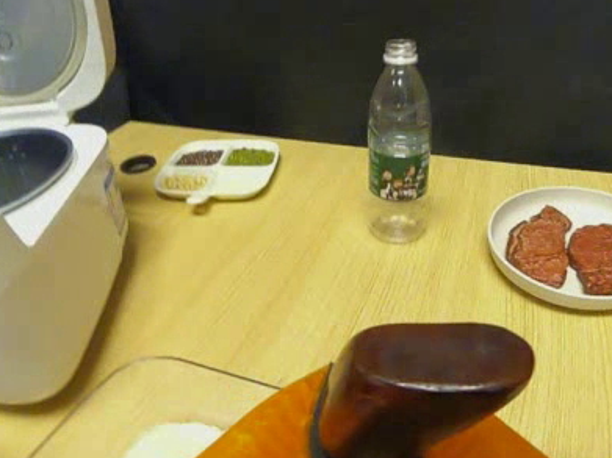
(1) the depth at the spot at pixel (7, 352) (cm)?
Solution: 27.5
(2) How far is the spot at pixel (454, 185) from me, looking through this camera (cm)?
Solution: 60.2
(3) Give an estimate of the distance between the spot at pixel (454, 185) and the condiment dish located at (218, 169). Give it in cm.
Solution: 31.2
